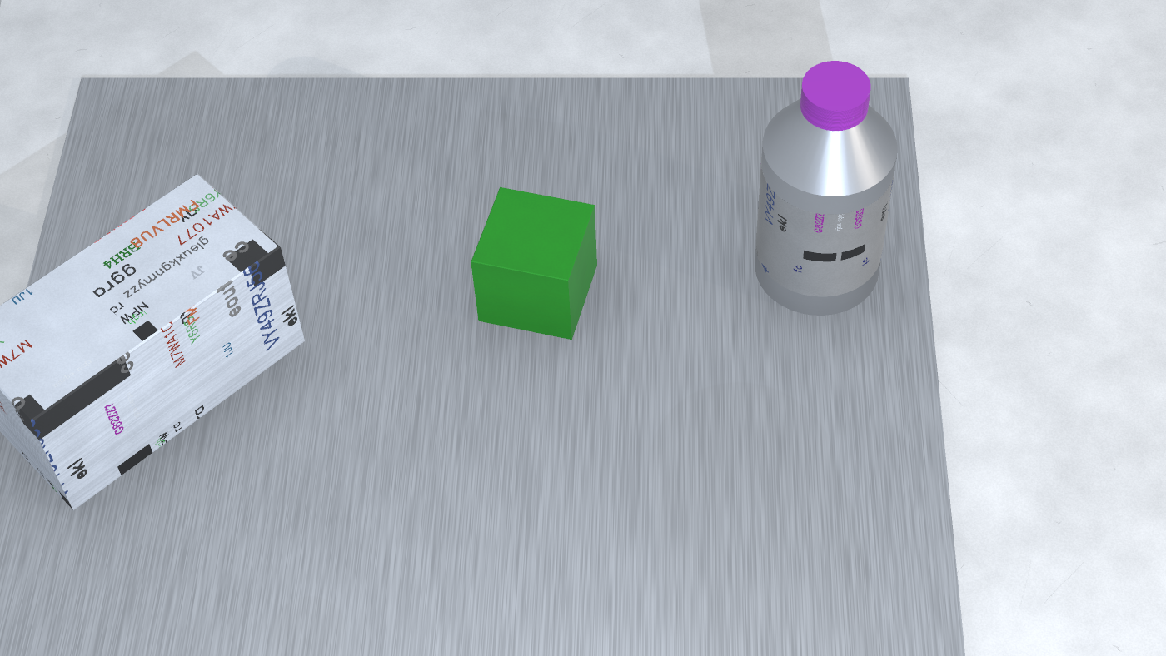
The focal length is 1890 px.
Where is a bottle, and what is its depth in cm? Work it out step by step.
Position in the image: (824, 194)
Opposite edges: (760, 178), (890, 197)
Span in the image = sqrt((890 - 760)**2 + (197 - 178)**2) = 131 px
Physical span ~ 5.9 cm
Distance from the camera = focal length * physical span / span in the image = 1890 * 5.9 / 131 = 85.1 cm
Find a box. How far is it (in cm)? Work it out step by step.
Position in the image: (141, 338)
Opposite edges: (77, 254), (198, 418)
Span in the image = sqrt((198 - 77)**2 + (418 - 254)**2) = 204 px
Physical span ~ 9.4 cm
Distance from the camera = focal length * physical span / span in the image = 1890 * 9.4 / 204 = 87.1 cm
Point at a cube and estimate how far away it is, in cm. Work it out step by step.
Position in the image: (535, 262)
Opposite edges: (520, 329), (547, 195)
Span in the image = sqrt((547 - 520)**2 + (329 - 195)**2) = 137 px
Physical span ~ 6.6 cm
Distance from the camera = focal length * physical span / span in the image = 1890 * 6.6 / 137 = 91.1 cm
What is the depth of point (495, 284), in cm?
88.5
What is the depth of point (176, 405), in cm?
86.5
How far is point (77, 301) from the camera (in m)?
0.835
